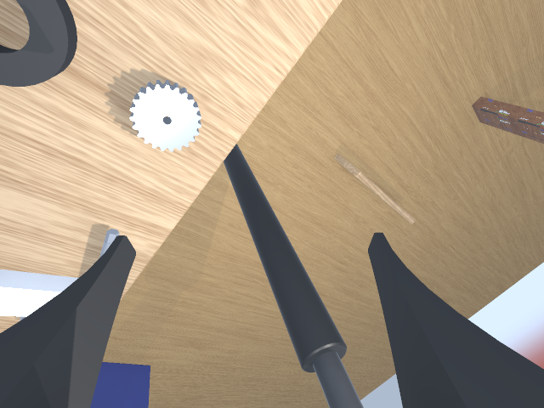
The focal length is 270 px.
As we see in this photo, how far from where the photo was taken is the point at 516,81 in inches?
60.40

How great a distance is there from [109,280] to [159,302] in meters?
1.76

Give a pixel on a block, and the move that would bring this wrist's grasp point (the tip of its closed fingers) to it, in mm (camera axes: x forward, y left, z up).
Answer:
(28, 291), offset (115, 196, -57)

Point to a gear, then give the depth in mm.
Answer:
(161,106), 181 mm

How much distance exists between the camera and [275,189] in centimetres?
144.0

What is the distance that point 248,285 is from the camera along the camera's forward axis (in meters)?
1.80

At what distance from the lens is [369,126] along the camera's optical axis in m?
1.40

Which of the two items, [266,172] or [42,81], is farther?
[266,172]

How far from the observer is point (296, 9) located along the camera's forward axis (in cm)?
18.9

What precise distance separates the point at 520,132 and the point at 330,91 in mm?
1054

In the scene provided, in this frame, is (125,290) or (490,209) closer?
(125,290)

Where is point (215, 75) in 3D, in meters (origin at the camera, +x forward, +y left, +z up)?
(0.196, 0.041, 0.094)

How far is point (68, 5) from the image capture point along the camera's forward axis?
15.3cm

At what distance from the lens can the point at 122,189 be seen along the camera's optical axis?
221 mm

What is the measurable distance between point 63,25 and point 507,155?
248.4 centimetres

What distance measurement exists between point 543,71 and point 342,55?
1.34 metres

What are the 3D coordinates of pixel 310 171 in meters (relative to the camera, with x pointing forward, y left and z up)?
(1.442, -0.207, 0.175)

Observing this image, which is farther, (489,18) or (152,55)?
(489,18)

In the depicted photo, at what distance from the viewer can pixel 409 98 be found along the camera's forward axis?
1378 millimetres
